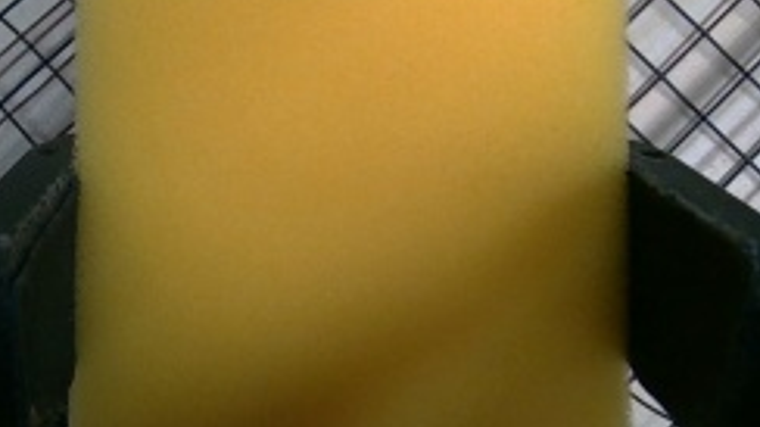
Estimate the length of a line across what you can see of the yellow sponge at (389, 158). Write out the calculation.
Real size ≈ 6.4 cm
Edges: (79, 158), (624, 158)
Size in the image = 624 − 79 = 545 px
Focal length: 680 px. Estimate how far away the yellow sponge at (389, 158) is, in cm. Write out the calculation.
Depth = focal length × real size / size in the image = 680 × 6.4 / 545 = 8.0 cm
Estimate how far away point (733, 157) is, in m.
0.141
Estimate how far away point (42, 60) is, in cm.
14.0
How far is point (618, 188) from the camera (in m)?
0.079
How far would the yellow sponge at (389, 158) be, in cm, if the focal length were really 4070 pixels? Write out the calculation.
Depth = focal length × real size / size in the image = 4070 × 6.4 / 545 = 47.8 cm
